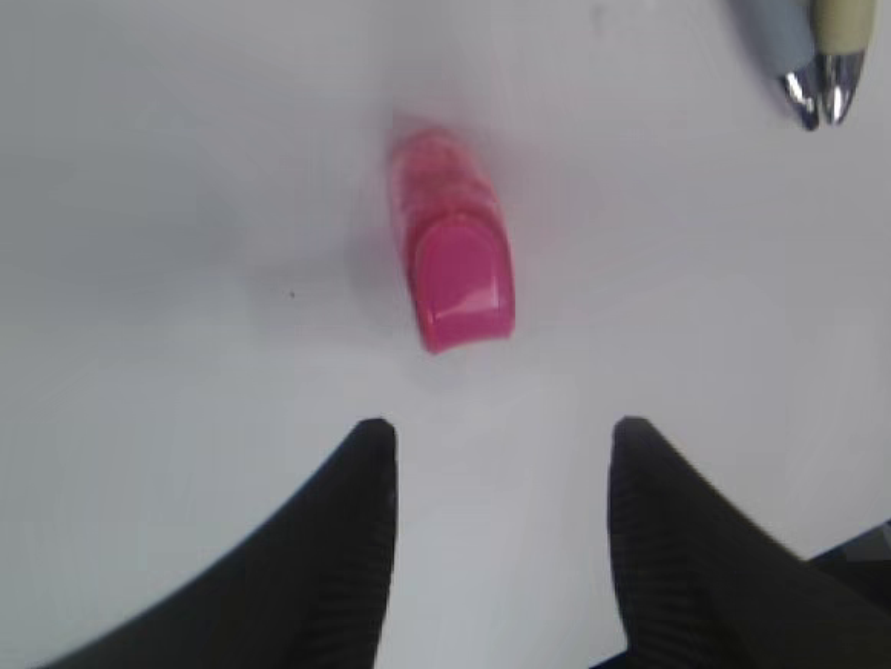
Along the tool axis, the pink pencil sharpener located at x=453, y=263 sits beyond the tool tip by 0.8 in.
